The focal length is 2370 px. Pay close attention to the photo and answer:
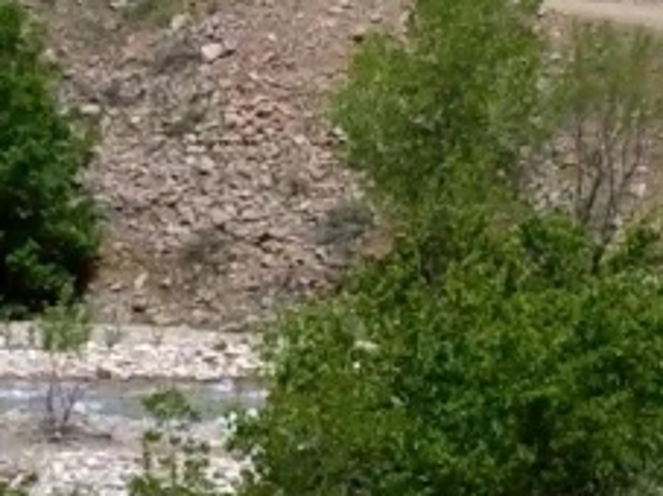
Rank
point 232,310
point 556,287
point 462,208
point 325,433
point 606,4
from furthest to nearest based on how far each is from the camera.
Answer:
point 606,4
point 232,310
point 462,208
point 556,287
point 325,433

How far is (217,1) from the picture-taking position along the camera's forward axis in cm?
5454

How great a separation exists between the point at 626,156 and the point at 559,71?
2.11 metres

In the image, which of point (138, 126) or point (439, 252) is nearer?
point (439, 252)

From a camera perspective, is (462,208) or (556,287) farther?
(462,208)

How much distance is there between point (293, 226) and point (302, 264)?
1233 mm

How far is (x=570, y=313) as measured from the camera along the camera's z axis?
19.6 metres

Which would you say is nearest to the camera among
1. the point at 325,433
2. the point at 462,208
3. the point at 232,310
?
the point at 325,433

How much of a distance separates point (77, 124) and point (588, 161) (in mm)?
12371

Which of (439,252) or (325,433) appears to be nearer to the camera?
(325,433)

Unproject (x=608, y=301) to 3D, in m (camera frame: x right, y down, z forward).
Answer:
(2.33, 0.45, 19.85)

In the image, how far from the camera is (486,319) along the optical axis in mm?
19604

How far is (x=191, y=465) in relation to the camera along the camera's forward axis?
62.4 ft

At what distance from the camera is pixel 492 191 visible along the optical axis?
39999 millimetres

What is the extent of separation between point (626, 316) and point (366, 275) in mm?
6784

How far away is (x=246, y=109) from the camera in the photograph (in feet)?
167

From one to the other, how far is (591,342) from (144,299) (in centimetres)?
2849

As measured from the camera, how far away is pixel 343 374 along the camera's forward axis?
752 inches

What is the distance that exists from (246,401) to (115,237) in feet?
44.0

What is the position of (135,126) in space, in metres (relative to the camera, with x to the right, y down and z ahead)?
(-4.29, -2.66, 52.36)

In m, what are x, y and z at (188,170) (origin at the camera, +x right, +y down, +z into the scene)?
(-3.02, -1.63, 50.30)

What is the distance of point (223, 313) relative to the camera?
46.6m

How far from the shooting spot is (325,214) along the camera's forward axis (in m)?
48.4
